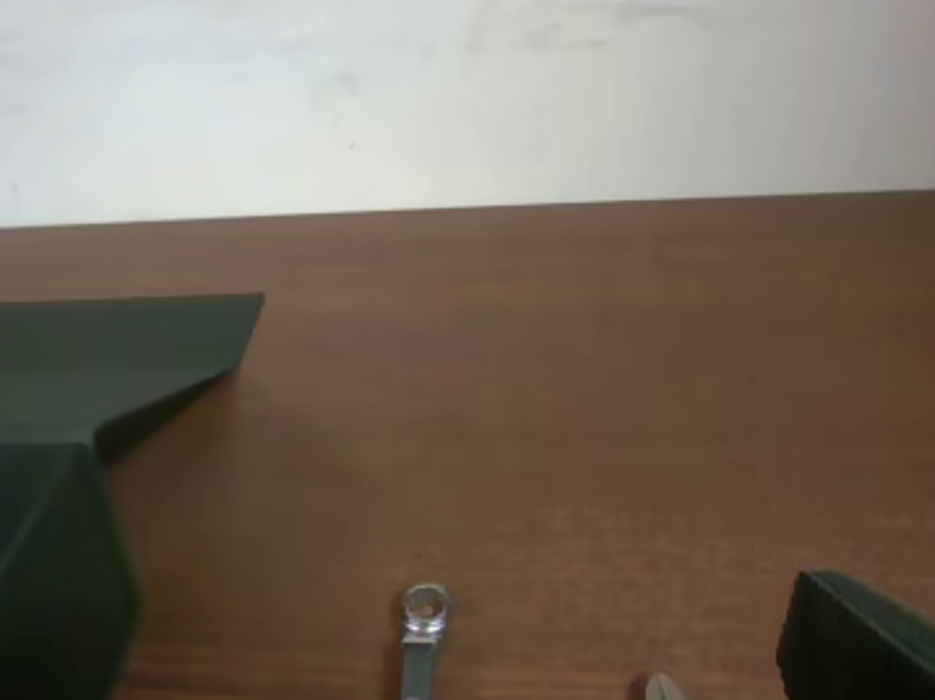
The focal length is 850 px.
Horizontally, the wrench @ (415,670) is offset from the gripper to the right.
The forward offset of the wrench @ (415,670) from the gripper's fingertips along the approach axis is 14.8 cm.
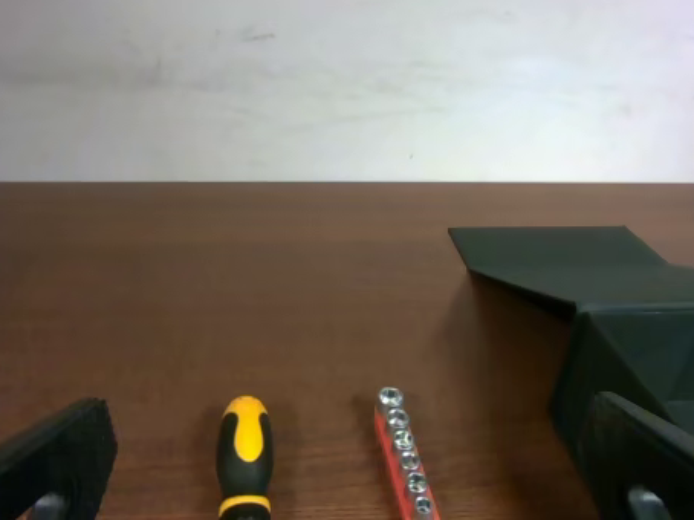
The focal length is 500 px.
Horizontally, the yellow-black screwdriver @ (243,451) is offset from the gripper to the left.
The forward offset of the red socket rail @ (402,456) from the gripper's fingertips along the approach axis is 11.8 cm.
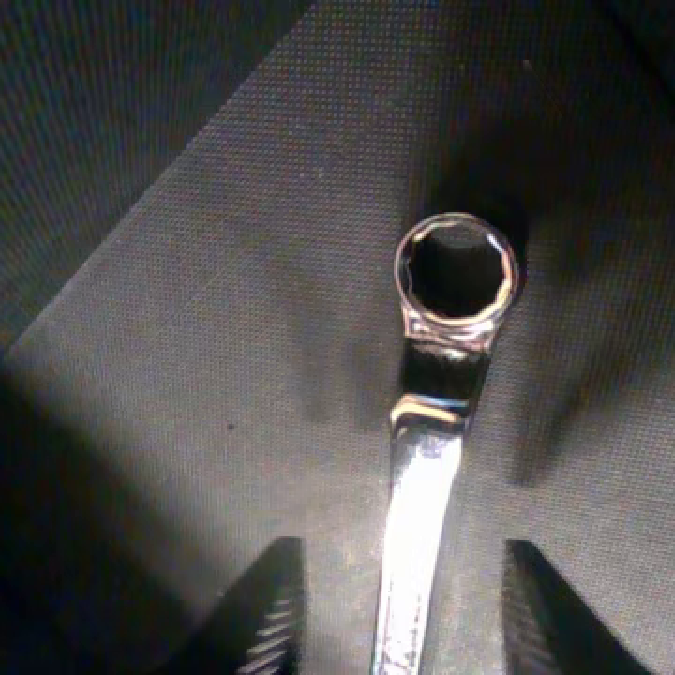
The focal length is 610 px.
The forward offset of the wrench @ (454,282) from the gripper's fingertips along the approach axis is 1.8 cm.
